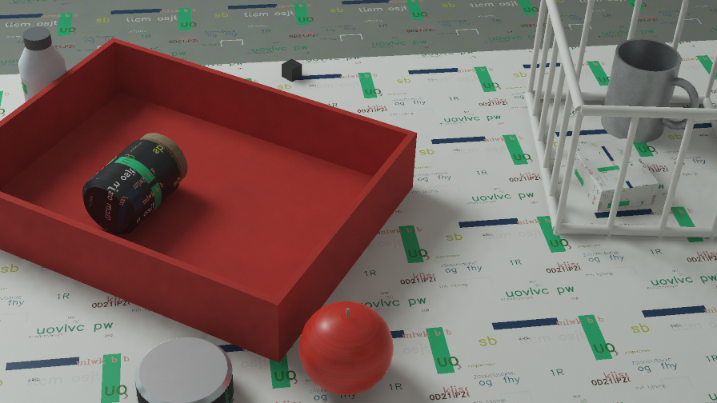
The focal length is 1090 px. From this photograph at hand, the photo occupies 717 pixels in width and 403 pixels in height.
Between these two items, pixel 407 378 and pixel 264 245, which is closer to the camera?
pixel 407 378

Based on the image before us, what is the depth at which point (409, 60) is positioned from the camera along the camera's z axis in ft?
4.706

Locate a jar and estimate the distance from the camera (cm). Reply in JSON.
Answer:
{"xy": [134, 183], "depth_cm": 111.4}

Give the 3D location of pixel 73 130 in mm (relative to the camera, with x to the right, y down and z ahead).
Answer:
(-335, -83, 1284)

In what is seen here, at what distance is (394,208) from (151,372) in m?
0.352

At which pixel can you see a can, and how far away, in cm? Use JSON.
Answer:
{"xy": [185, 373], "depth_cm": 95.6}

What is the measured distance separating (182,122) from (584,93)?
496 millimetres

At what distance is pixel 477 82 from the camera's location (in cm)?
139.8

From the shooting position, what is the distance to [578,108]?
1.071 metres

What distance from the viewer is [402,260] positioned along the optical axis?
44.55 inches

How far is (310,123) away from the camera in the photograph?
1.233m

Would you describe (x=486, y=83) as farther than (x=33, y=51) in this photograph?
Yes

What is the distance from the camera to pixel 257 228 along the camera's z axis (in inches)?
45.62

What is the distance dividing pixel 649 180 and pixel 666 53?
184mm

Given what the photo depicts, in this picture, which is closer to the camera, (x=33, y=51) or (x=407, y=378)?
(x=407, y=378)

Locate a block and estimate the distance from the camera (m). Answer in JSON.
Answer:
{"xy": [291, 70], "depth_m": 1.374}

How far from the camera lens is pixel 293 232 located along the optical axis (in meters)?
1.156

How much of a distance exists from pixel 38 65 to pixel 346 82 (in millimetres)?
379

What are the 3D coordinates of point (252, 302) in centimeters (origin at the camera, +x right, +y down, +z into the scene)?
(-9.5, 9.1, 98.3)

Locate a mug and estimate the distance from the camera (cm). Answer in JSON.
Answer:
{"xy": [645, 87], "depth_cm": 125.8}

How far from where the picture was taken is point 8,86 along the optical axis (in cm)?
135.6
